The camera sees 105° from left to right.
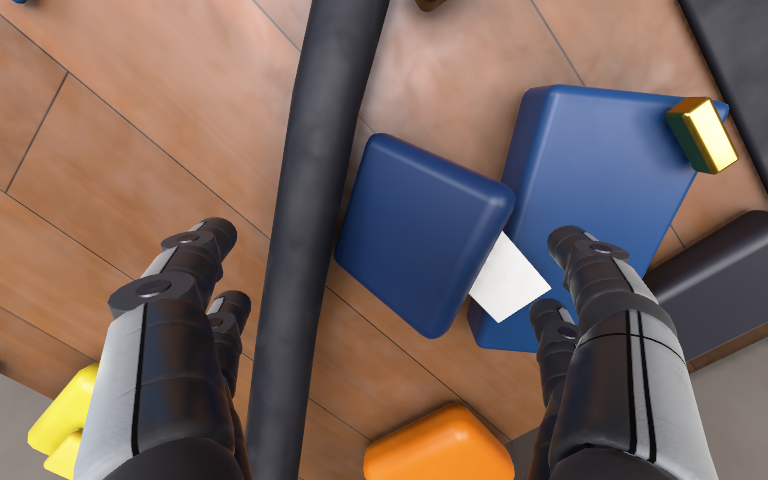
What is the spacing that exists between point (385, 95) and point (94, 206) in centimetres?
28.4

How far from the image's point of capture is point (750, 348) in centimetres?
128.2

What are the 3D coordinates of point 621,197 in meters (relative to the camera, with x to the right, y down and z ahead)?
(0.169, -0.030, 0.211)

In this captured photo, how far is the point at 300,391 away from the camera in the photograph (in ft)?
0.803

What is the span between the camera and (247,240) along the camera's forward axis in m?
0.286

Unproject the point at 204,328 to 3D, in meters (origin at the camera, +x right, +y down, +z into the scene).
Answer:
(-0.041, 0.020, 0.067)

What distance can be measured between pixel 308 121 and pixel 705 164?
254mm

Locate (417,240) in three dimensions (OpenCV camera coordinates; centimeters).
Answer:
(2.3, 0.0, 20.2)

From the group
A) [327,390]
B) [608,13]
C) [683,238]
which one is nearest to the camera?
[608,13]

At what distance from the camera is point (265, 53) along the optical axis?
22.3cm

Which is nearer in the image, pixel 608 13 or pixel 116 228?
pixel 608 13

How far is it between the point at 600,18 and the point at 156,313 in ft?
0.995

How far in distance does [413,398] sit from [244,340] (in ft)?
0.703

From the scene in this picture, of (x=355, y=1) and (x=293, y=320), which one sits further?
(x=293, y=320)

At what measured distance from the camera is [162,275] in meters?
0.079

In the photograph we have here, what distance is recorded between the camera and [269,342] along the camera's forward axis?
0.235m

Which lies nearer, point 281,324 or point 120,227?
point 281,324

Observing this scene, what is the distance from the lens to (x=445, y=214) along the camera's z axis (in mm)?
186

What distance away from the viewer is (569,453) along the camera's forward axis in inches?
1.82

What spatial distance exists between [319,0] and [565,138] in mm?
181

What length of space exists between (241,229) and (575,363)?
0.283 m

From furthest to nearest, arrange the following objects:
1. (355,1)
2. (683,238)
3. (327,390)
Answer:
(327,390), (683,238), (355,1)

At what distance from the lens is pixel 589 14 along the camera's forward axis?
0.687 ft
